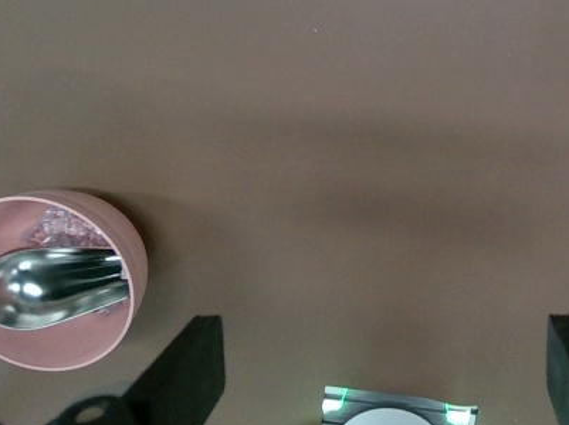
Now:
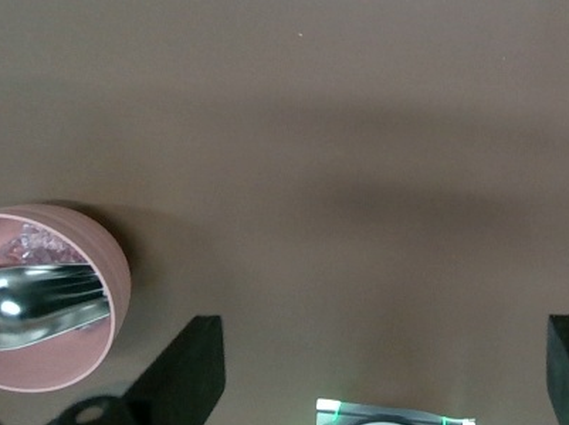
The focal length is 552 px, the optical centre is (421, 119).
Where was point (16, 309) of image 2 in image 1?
[37, 291]
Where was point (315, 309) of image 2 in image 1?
[324, 296]
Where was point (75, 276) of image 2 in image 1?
[95, 261]
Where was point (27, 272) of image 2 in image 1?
[49, 255]
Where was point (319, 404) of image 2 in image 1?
[326, 391]
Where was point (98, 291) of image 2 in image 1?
[116, 275]
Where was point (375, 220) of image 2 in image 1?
[383, 209]
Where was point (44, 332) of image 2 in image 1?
[64, 314]
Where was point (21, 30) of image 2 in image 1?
[49, 23]
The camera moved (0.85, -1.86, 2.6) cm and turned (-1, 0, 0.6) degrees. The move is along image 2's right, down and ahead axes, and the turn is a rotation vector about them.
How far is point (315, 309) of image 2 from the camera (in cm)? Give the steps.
Same point in image 1: (324, 296)
Lens distortion: small
Corrected for the turn = (324, 296) rotated by (1, 0, -0.6) degrees = (326, 286)
Disparity in y = 286 - 309 = -23 px
Pixels from centre = 286 - 119 = 167 px
Depth = (focal length * move down - pixels from centre * move ahead) / disparity = (552 * (-1.86) - 167 * 2.6) / (-23) = (-1026.72 - 434.2) / (-23) = -1460.92 / (-23) = 63.5 cm
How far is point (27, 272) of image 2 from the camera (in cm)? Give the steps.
Same point in image 1: (49, 255)
Lens distortion: small
Corrected for the turn = (49, 255) rotated by (1, 0, -0.6) degrees = (52, 249)
Disparity in x = 52 - 27 = 25 px
Pixels from centre = 52 - 421 = -369 px
Depth = (focal length * move right - pixels from centre * move ahead) / disparity = (552 * 0.85 - (-369) * 2.6) / 25 = (469.2 - (-959.4)) / 25 = 1428.6 / 25 = 57.1 cm
